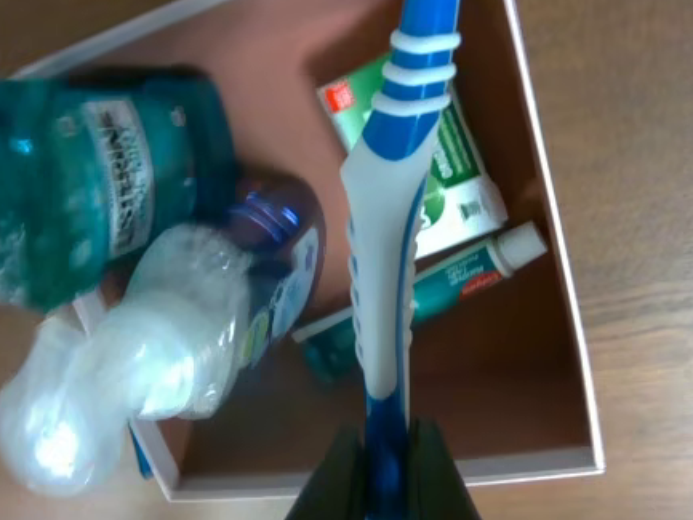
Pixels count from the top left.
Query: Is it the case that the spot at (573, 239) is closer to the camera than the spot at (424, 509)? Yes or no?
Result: No
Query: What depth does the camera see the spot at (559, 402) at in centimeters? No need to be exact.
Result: 22 centimetres from the camera.
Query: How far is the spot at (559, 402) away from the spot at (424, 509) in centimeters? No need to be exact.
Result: About 18 centimetres, straight-line.
